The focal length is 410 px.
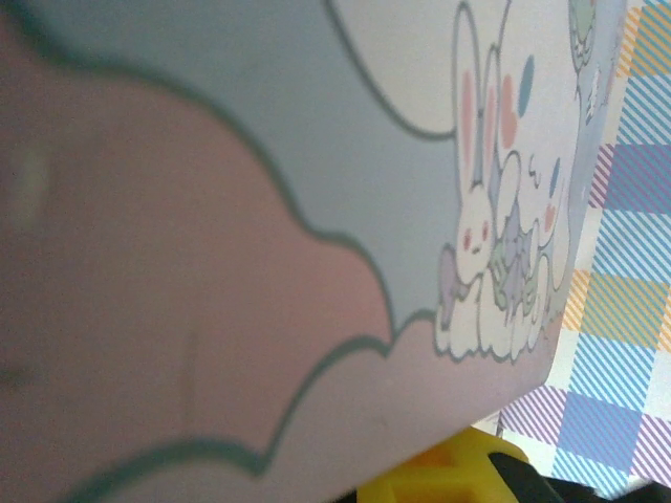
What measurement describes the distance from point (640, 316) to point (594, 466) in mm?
223

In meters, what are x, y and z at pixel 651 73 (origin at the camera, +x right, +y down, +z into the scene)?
(0.417, -0.232, 0.528)

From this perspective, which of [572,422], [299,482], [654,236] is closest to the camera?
[299,482]

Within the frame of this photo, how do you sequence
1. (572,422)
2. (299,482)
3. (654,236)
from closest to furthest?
(299,482)
(654,236)
(572,422)

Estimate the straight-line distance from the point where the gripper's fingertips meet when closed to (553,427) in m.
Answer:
0.65

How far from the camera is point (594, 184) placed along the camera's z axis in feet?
1.86

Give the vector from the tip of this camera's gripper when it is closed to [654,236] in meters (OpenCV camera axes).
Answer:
(0.423, -0.057, 0.438)

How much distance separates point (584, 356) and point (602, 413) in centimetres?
8.0

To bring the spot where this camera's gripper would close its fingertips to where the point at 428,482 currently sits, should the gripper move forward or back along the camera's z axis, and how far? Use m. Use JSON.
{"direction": "back", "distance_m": 0.036}

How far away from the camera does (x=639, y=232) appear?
0.54 meters

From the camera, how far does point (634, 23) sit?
537 mm

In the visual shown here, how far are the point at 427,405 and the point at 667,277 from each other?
0.62 m

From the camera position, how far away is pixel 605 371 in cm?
56.5

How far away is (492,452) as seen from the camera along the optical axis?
0.204ft

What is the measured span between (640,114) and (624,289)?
233 mm

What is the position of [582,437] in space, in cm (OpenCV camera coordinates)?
(36.2, 26.4, 58.3)

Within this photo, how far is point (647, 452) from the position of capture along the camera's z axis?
1.783ft

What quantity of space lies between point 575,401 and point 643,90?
0.43m

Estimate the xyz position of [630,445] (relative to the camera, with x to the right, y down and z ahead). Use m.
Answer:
(0.408, 0.262, 0.553)

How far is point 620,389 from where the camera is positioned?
21.93 inches

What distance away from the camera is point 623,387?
1.820 ft

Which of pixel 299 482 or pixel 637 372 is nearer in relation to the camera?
pixel 299 482

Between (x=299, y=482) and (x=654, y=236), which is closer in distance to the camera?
(x=299, y=482)

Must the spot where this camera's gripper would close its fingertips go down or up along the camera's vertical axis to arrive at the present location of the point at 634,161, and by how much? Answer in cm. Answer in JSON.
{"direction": "up", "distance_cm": 15.6}

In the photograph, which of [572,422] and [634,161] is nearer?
[634,161]

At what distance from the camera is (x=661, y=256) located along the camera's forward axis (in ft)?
1.73
